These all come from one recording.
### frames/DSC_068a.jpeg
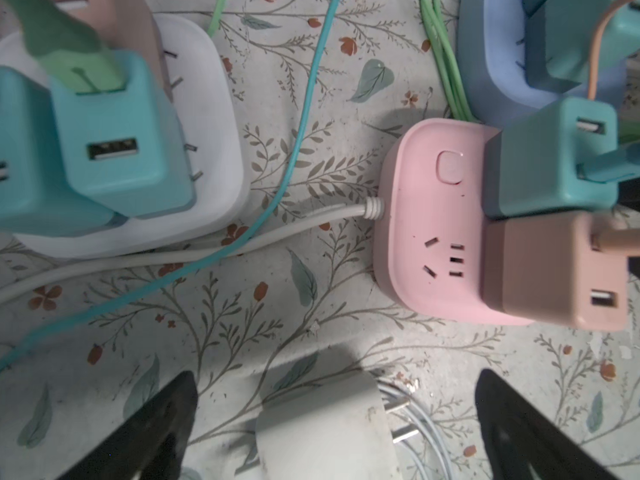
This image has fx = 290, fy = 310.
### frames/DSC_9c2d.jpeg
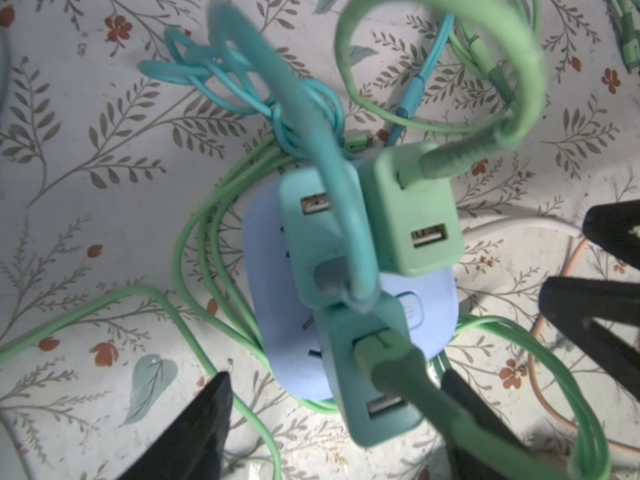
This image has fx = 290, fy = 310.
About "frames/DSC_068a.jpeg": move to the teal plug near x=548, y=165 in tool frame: Right 3in / up 2in / forward 2in
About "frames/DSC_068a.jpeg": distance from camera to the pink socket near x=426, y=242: 6in
